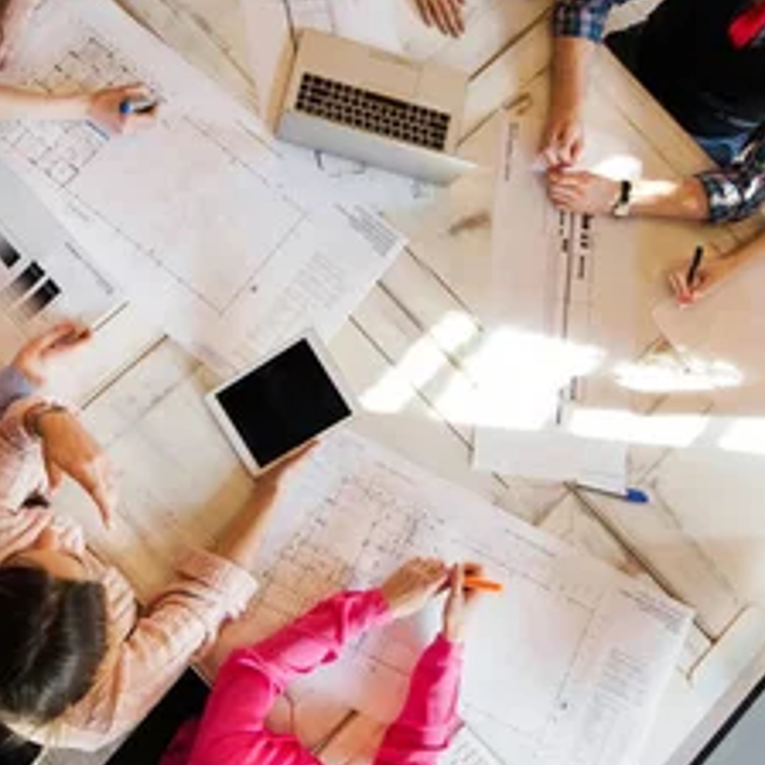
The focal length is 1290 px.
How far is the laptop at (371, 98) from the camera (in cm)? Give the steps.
Edges: (277, 108), (466, 162)
Actual size ≈ 30.8 cm
Apparent size = √((466 - 277)² + (162 - 108)²) = 197 px
Depth = focal length · actual size / apparent size = 1290 · 30.8 / 197 = 201.7 cm
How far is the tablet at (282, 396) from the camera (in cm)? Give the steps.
Edges: (228, 438), (331, 374)
Actual size ≈ 18.2 cm
Apparent size = √((331 - 228)² + (438 - 374)²) = 121 px
Depth = focal length · actual size / apparent size = 1290 · 18.2 / 121 = 194.0 cm
